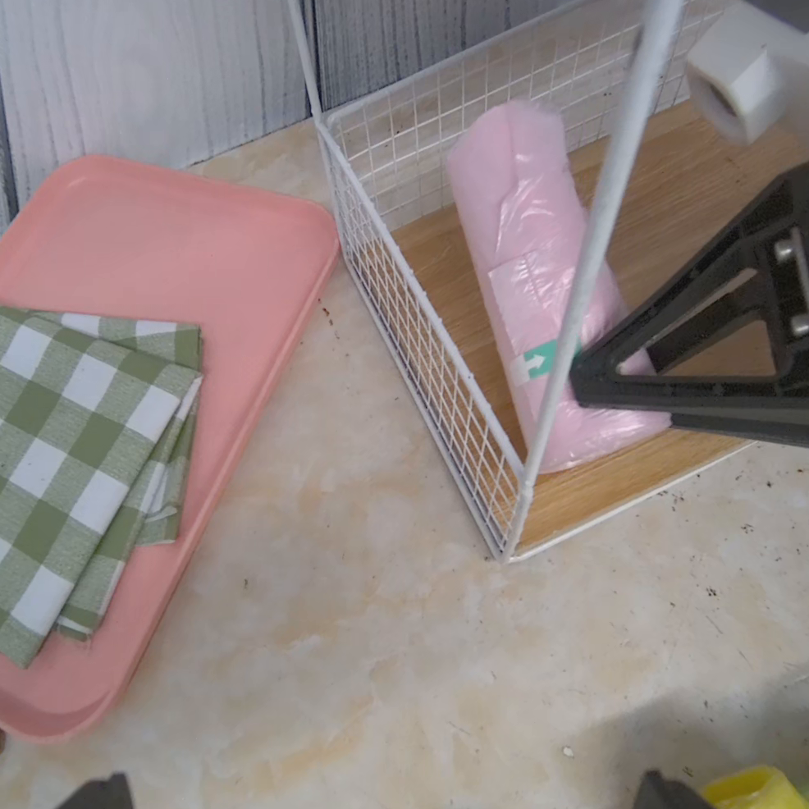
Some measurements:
The sideways and vertical offset from the gripper's axis to the pink roll @ (518,207) is 6 cm right and 8 cm up.
The pink roll @ (518,207) sits 21 cm from the camera.
